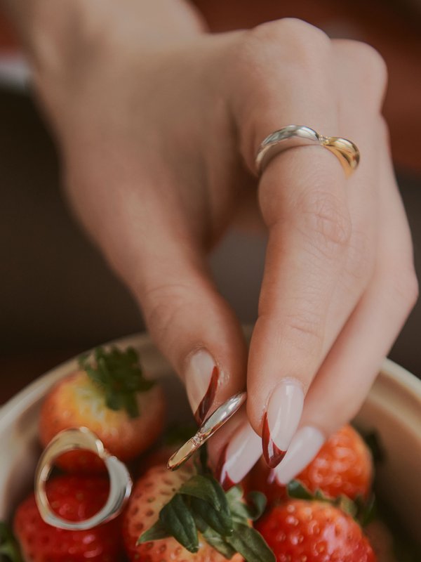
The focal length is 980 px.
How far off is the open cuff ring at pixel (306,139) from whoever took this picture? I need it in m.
Around 0.195 m
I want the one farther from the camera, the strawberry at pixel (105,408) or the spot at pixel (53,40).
The spot at pixel (53,40)
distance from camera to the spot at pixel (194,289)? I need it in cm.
Around 19.9 cm
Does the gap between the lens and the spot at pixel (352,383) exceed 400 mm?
No
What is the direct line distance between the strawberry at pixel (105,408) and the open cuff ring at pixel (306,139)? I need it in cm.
Around 7.3 cm
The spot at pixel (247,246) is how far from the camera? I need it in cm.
Around 28.0 cm
